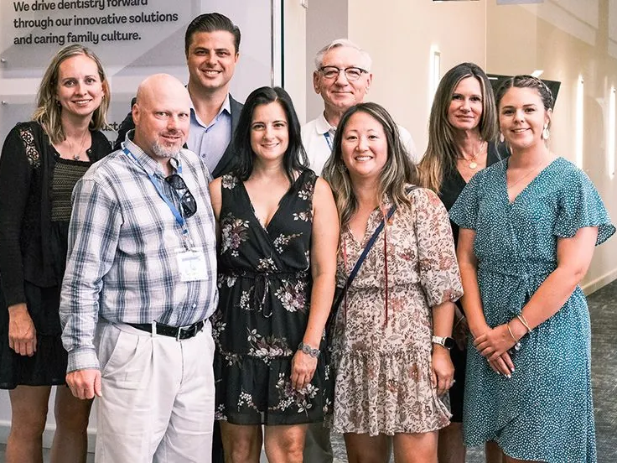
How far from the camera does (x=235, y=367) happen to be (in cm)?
311

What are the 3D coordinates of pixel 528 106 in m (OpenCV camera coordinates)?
(0.77, -0.44, 3.13)

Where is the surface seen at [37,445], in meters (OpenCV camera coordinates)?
(-1.09, 0.86, 3.56)

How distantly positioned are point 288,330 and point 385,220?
512mm

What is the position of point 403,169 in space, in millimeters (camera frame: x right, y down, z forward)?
(339, -223, 3174)

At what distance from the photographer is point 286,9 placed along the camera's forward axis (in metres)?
4.48

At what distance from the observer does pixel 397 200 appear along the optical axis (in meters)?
3.14

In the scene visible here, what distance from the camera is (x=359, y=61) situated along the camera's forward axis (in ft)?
12.5

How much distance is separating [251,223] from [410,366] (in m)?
0.75

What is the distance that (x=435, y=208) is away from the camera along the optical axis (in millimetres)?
3136

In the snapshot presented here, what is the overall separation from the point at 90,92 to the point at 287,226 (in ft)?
3.20

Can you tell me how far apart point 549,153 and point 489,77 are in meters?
1.03

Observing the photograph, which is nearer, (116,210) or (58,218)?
(116,210)

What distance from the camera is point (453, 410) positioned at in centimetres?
350

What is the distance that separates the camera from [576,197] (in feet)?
10.0

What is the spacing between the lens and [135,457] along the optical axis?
2.94m

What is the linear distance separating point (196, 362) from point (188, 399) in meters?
0.13

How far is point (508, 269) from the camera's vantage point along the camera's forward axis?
314 cm

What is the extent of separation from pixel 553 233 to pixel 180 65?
2.21 metres
